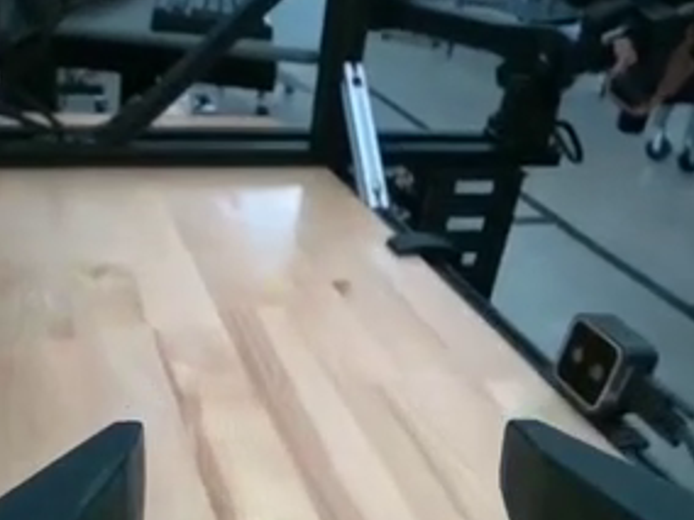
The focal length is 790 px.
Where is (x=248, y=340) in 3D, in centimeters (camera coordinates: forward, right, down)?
(50.5, -6.5, 5.2)

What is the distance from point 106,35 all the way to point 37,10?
49.9 centimetres

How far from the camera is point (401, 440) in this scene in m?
0.436

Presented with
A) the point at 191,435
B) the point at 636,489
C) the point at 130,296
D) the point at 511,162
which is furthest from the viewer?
the point at 511,162

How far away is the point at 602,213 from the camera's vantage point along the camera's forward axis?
3.736 meters

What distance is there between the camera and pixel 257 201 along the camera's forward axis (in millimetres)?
728

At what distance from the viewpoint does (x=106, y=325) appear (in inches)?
19.45

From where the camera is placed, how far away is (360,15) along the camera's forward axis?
0.783 m

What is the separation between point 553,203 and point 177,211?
3258mm

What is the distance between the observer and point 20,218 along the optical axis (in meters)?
0.622

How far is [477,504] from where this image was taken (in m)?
0.398

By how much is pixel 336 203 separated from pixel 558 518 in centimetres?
66.3

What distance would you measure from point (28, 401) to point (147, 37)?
72.5 cm

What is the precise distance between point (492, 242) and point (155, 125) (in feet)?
1.358

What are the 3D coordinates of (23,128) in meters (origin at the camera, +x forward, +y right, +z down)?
(0.749, -0.317, -0.130)

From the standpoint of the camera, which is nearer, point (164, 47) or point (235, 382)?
point (235, 382)

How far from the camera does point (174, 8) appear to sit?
1054 millimetres

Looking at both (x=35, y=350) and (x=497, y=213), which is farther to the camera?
(x=497, y=213)

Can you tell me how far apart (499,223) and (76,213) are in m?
0.506

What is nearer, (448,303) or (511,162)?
(448,303)

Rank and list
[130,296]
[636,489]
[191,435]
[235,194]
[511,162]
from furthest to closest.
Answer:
1. [511,162]
2. [235,194]
3. [130,296]
4. [191,435]
5. [636,489]

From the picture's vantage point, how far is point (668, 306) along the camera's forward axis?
292.5 centimetres

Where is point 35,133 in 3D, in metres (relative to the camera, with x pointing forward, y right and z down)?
(0.742, -0.302, -0.123)
